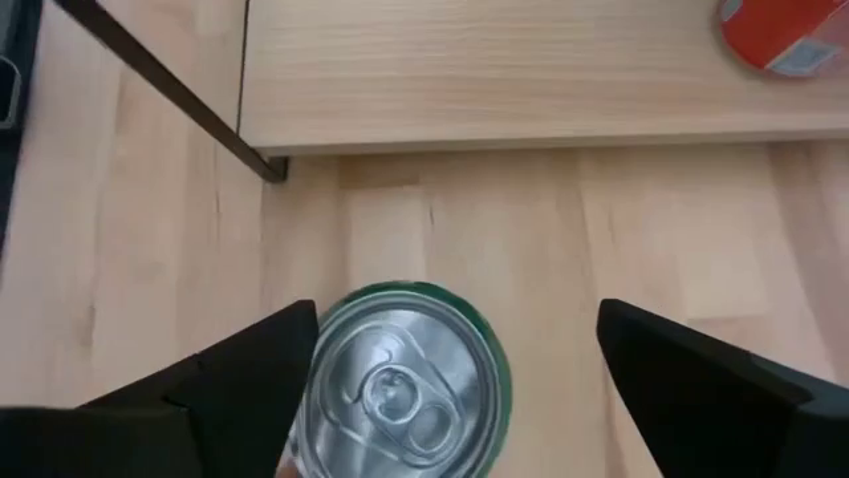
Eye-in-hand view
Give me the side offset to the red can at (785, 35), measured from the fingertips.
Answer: 14.9 cm right
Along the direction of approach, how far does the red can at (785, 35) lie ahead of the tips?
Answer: Roughly 11.3 cm
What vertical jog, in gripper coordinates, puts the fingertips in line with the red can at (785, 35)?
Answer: 7.5 cm up
